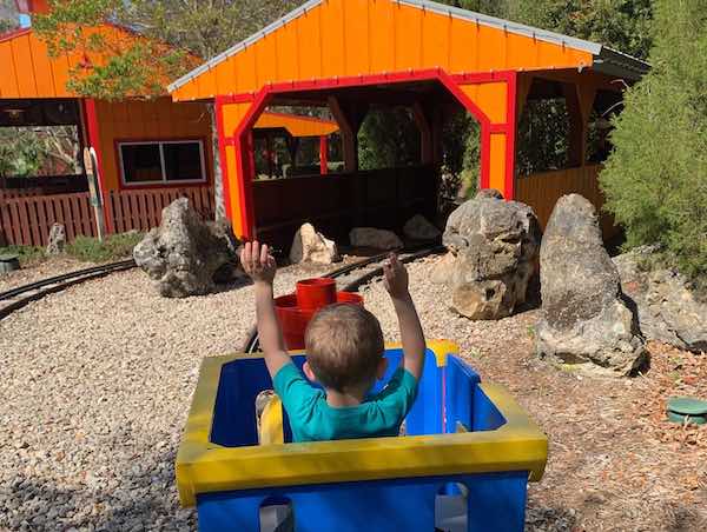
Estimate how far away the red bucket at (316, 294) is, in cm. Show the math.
Edge pixels: (295, 294), (336, 294)
Real size ≈ 29.7 cm
Size in pixels = 336 - 295 = 41 px
Focal length ≈ 640 px
Distance = focal length × real size / size in pixels = 640 × 29.7 / 41 = 463.6 cm
